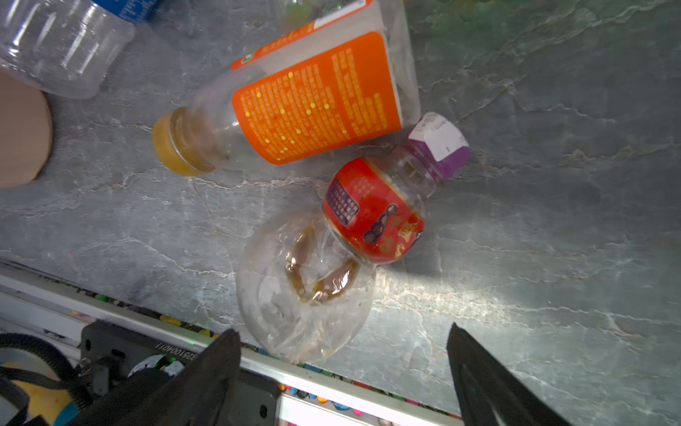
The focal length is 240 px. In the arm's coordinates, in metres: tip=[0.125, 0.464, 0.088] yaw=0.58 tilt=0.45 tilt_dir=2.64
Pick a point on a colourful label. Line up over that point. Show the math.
Colourful label: at (379, 224)
Spot straight below the gripper: (366, 278)
Offset right in the picture ≈ 0.012 m
Offset up in the picture ≈ 0.042 m
Picture right, in the arm's axes = (cos(yaw), sin(yaw)) = (cos(0.58), sin(0.58)) = (0.836, 0.548)
Picture up, in the arm's axes = (-sin(yaw), cos(yaw)) = (-0.548, 0.836)
Move = offset right * picture right + offset up * picture up = 0.012 * (0.836, 0.548) + 0.042 * (-0.548, 0.836) = (-0.013, 0.042) m
Target = tip + move = (0.125, 0.464) + (-0.013, 0.042) = (0.112, 0.506) m
Length of the move = sqrt((-0.013)^2 + 0.042^2) = 0.044 m
Lined up before the move (within 0.02 m)? 0.044 >= 0.02, so no
